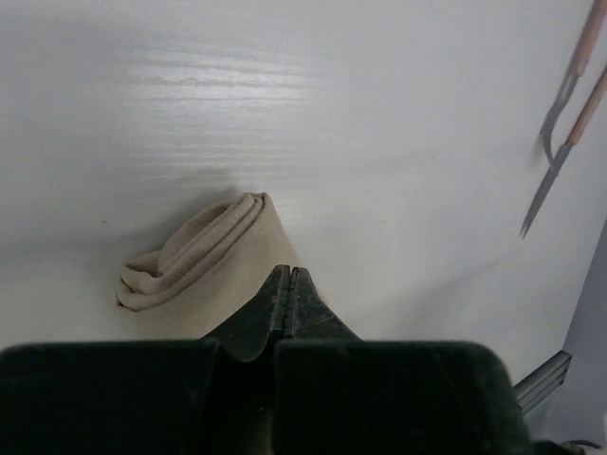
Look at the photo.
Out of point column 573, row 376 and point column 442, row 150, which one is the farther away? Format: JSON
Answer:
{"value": "point column 573, row 376"}
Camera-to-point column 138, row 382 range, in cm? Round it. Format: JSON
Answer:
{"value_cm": 3}
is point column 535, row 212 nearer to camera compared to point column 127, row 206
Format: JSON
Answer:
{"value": false}
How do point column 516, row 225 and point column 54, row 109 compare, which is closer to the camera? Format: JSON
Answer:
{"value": "point column 54, row 109"}
